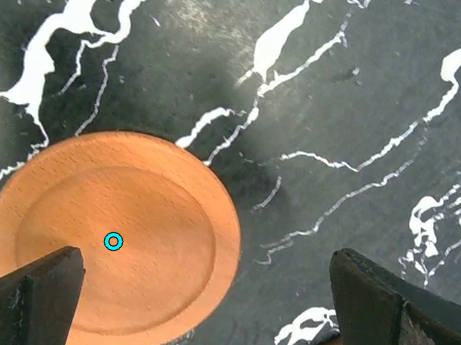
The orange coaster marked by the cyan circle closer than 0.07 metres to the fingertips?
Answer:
Yes
